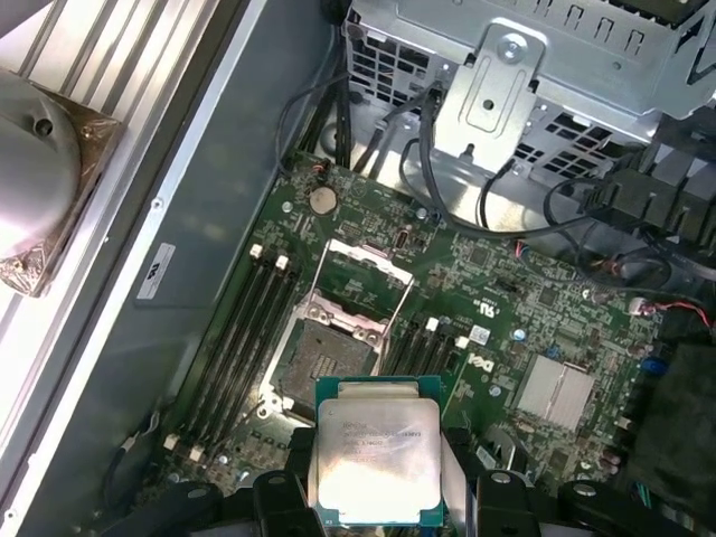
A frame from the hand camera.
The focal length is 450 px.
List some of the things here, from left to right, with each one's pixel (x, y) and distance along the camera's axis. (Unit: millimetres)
1. gray rounded object: [40, 161], 317 mm
2. black memory slot: [217, 357], 325 mm
3. black memory slot: [241, 388], 321 mm
4. black memory slot: [250, 331], 325 mm
5. black cable: [279, 144], 302 mm
6. green motherboard: [340, 272], 330 mm
7. black cable: [344, 129], 346 mm
8. metal CPU socket: [379, 459], 150 mm
9. black memory slot: [397, 355], 321 mm
10. black memory slot: [420, 340], 319 mm
11. black memory slot: [421, 363], 319 mm
12. black cable: [425, 141], 266 mm
13. black cable: [674, 253], 251 mm

